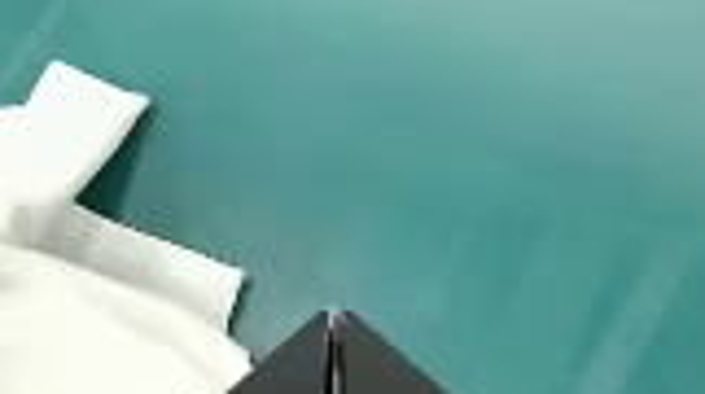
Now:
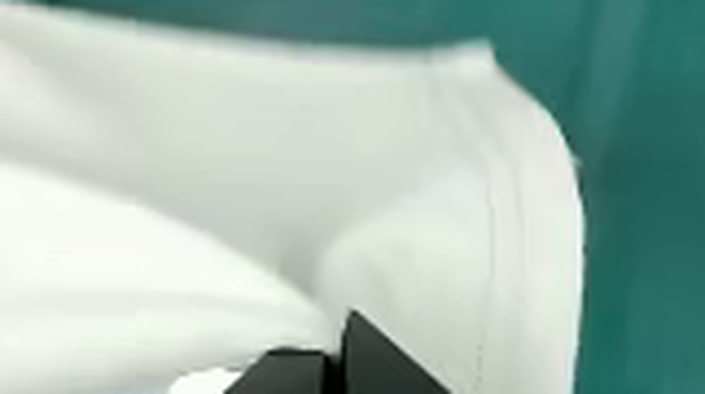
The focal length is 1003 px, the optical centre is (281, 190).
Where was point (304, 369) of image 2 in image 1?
on the gripper
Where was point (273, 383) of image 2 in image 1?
on the gripper
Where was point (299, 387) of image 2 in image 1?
on the gripper
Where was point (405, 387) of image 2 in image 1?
on the gripper
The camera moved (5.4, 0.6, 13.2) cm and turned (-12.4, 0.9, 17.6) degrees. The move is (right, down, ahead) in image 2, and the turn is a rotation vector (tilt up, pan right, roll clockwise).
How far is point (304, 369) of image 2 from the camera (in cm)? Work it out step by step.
In image 1: it moves with the camera, so can't triangulate
Estimated depth ≈ 14.0 cm
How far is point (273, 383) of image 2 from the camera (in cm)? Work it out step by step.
In image 1: it moves with the camera, so can't triangulate
Estimated depth ≈ 13.6 cm
